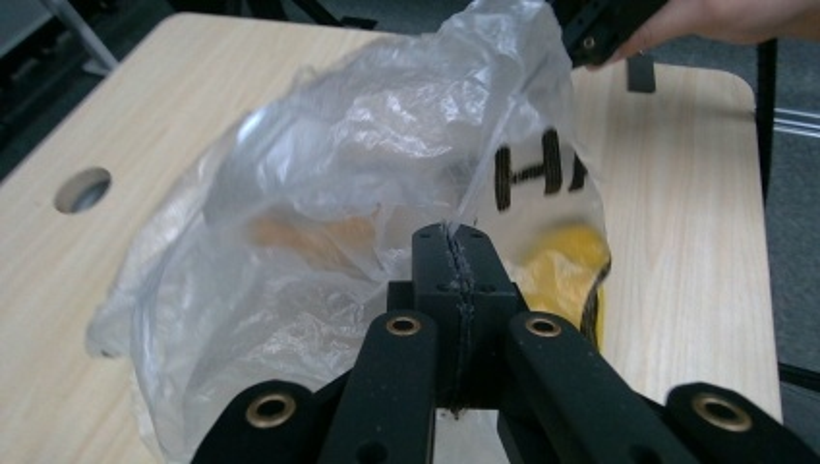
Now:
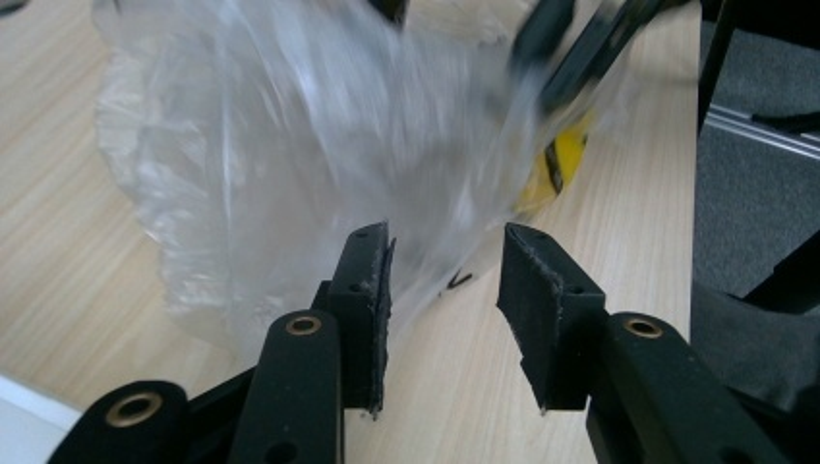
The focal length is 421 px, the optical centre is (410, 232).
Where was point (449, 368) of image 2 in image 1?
out of view
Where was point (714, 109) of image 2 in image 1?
[780, 113]
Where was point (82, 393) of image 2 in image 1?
out of view
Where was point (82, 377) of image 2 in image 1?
out of view
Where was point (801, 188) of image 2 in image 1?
out of view
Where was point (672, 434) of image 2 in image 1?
on the gripper
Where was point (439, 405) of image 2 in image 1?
out of view
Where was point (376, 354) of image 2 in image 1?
on the gripper
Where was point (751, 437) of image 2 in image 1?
on the gripper
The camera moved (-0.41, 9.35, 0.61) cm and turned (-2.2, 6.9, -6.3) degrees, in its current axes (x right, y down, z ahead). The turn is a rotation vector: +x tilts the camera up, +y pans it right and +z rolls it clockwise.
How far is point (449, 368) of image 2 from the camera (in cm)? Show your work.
Match in image 1: out of view, so can't triangulate
Estimated depth ≈ 20.2 cm
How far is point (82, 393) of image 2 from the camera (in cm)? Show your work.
Match in image 1: out of view, so can't triangulate
Estimated depth ≈ 18.8 cm
